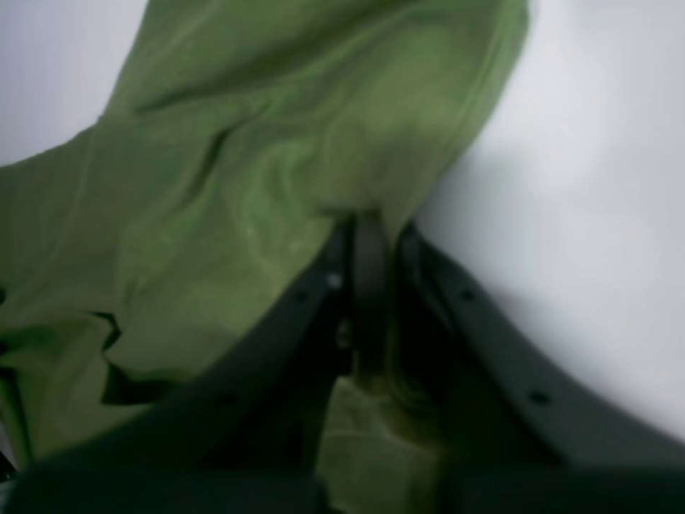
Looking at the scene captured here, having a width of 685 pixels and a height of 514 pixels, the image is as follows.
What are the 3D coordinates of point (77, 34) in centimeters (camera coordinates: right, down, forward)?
(-21.6, -18.3, 34.5)

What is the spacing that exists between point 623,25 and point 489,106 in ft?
0.126

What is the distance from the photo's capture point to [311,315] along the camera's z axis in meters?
0.079

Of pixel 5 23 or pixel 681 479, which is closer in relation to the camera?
pixel 681 479

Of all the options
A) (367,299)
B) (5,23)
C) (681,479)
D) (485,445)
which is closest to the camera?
(681,479)

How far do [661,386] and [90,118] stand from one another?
391mm

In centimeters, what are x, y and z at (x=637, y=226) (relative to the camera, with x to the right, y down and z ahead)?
(7.7, -0.8, 9.4)

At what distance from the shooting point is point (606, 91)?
0.097 metres

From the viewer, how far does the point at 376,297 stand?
0.307ft

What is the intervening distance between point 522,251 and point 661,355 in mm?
44

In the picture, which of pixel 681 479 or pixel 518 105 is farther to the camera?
pixel 518 105

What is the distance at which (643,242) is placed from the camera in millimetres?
93

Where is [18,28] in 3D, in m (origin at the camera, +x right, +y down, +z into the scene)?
(-0.350, -0.248, 0.461)

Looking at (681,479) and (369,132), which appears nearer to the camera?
(681,479)

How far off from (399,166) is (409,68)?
0.030 m

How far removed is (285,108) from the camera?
0.152 meters

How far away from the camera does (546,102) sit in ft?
0.351

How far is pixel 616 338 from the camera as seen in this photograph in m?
0.098

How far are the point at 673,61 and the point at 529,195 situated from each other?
0.046 m

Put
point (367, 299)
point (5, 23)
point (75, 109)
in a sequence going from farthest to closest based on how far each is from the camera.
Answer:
point (5, 23) → point (75, 109) → point (367, 299)

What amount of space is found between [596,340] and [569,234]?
3.0 cm

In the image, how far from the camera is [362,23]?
132 mm

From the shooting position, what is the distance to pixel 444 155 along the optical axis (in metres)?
0.114
